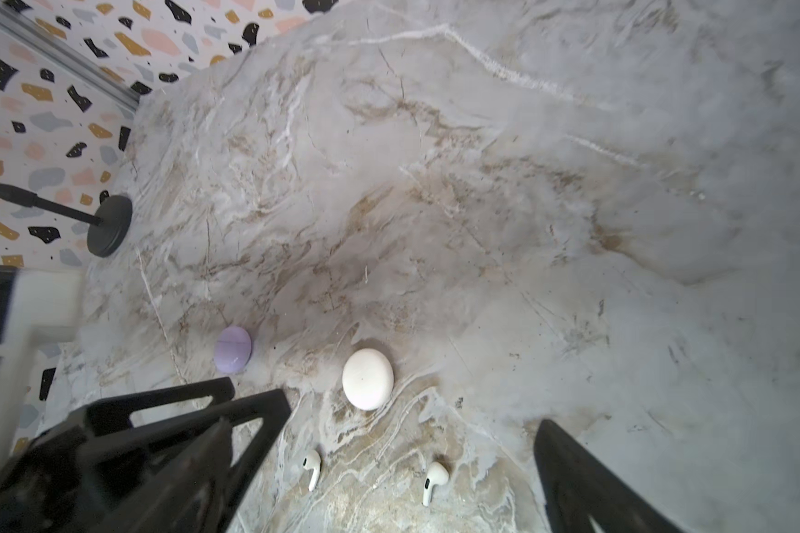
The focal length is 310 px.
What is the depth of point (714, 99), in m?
0.236
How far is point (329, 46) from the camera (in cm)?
45.4
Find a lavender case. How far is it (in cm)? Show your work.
Position in the image: (233, 349)
Edges: (213, 350), (252, 350)
Apparent span = 252 − 213 = 39 px
Actual span ≈ 4.8 cm
Distance = focal length × actual span ÷ apparent span = 310 × 4.8 ÷ 39 = 38.2 cm
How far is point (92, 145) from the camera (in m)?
0.662
